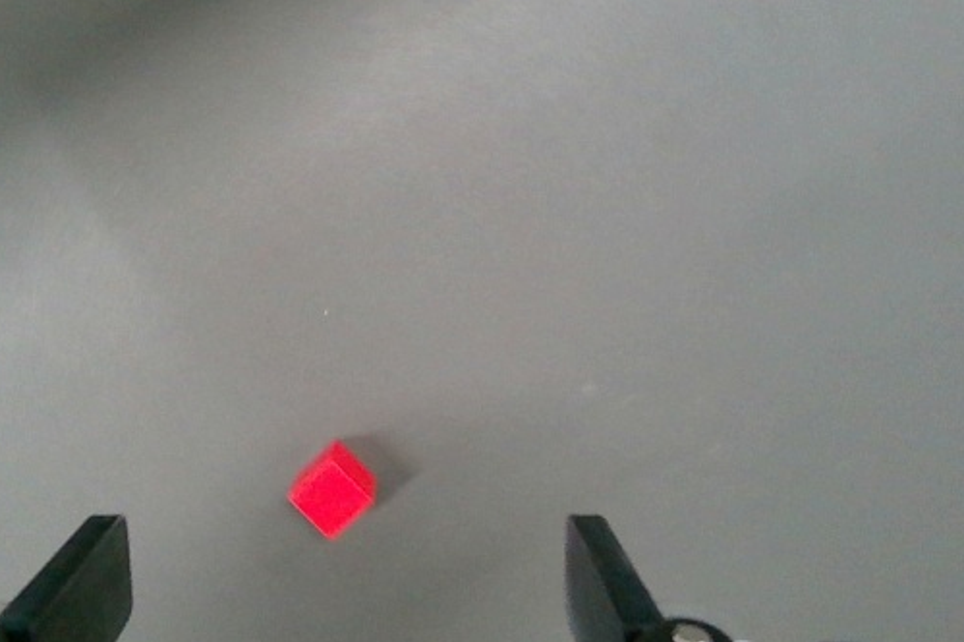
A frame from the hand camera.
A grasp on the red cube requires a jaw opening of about 4.5 centimeters.
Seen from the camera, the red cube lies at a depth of 43.6 centimeters.
